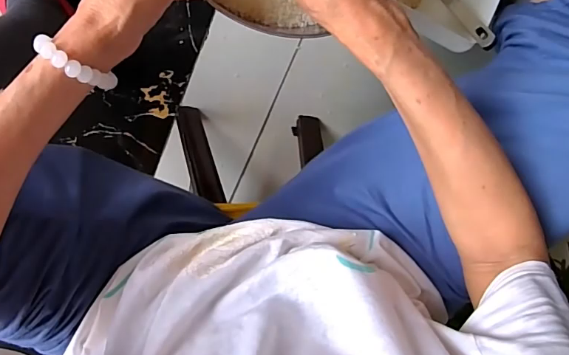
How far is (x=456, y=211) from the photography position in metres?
0.323

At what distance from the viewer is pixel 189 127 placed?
618mm

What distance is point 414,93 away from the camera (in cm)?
28.8

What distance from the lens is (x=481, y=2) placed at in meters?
0.499

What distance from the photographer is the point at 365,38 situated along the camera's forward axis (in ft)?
0.916

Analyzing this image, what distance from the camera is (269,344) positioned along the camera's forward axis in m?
0.274

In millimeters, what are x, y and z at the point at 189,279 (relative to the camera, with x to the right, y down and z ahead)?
(-67, 75, 317)

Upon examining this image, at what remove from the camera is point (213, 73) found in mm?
634

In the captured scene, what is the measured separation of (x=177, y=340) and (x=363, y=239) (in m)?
0.170

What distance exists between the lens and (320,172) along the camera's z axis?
0.447 meters

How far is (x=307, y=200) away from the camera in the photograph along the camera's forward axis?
43.1cm

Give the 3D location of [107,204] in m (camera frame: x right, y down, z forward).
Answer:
(-0.151, 0.026, 0.370)

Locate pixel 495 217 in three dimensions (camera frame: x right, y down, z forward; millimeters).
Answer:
(154, 31, 303)
